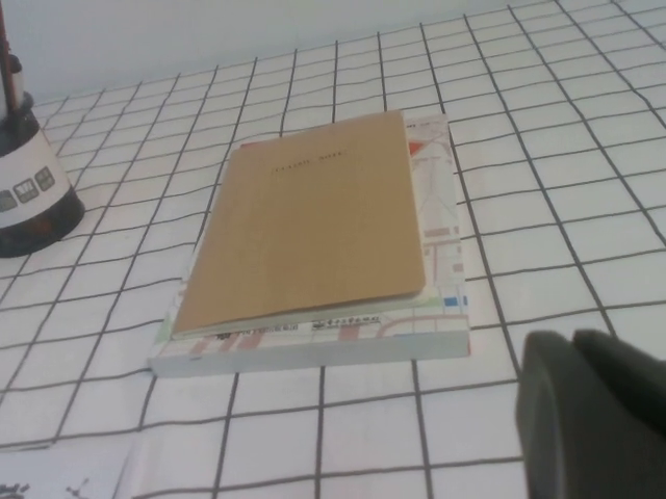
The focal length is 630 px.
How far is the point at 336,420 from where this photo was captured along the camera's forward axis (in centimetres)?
30.1

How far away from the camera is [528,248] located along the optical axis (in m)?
0.369

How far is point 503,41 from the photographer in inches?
24.58

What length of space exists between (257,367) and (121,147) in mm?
376

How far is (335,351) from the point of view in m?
0.324

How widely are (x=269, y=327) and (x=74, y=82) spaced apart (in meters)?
0.586

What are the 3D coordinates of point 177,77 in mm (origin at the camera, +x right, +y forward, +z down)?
(-178, 763, -217)

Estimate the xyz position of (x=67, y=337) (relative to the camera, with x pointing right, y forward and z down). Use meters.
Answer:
(-0.163, 0.402, 0.051)

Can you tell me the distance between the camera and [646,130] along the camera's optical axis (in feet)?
1.444

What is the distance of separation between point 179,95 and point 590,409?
2.253ft

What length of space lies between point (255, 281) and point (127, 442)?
10.8 cm

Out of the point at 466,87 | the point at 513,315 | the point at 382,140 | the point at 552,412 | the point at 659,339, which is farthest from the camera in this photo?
the point at 466,87

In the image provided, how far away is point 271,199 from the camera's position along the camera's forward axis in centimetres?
43.1

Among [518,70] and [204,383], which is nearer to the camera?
[204,383]

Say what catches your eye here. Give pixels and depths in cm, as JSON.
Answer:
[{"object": "tan notebook", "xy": [313, 218], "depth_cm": 39.7}]

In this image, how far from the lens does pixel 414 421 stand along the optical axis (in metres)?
0.291

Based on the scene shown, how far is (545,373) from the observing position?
100 millimetres

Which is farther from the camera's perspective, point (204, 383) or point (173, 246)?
point (173, 246)
